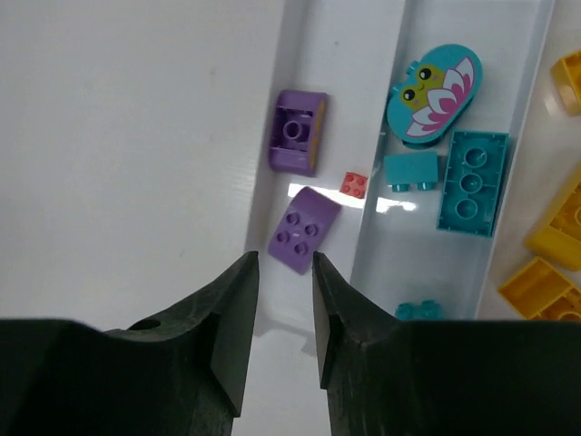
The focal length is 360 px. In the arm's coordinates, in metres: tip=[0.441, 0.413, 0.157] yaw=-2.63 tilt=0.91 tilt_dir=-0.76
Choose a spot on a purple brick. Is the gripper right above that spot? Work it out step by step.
Purple brick: pixel (307, 220)
Spot straight below the gripper: (352, 239)
Offset right in the picture ≈ -0.028 m
Offset up in the picture ≈ 0.015 m
Picture right, in the arm's axes = (cos(yaw), sin(yaw)) = (cos(-2.63), sin(-2.63)) = (-0.872, -0.490)
Picture up, in the arm's axes = (-sin(yaw), cos(yaw)) = (0.490, -0.872)
Move = offset right × picture right + offset up × picture up = -0.028 × (-0.872, -0.490) + 0.015 × (0.490, -0.872) = (0.032, 0.001) m
Target = tip + move = (0.441, 0.413) + (0.032, 0.001) = (0.473, 0.414) m
Length of the move = √(0.032² + 0.001²) = 0.032 m
Lined up (within 0.02 m)? 0.032 ≥ 0.02, so no
